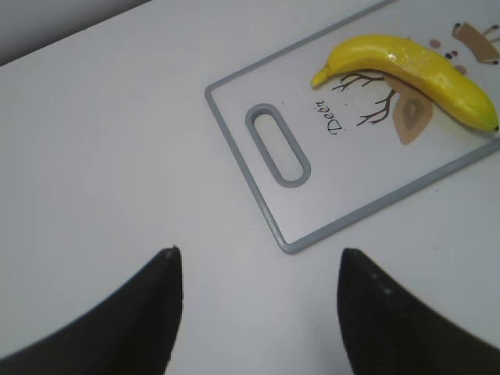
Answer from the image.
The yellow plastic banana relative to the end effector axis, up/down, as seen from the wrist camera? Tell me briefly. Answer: That's 4.7 centimetres up, gripper frame.
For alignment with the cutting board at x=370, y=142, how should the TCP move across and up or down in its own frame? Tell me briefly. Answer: You'd move 11.8 centimetres right and 3.3 centimetres down.
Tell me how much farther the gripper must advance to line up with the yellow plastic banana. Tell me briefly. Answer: 31.1 centimetres.
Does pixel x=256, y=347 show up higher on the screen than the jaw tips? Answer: No.
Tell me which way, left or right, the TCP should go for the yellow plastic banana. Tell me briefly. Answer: Hmm, right.
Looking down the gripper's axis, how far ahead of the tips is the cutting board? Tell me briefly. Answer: About 28.2 centimetres.
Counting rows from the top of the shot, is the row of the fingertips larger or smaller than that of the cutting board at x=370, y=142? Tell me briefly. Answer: The row number is larger for the fingertips.
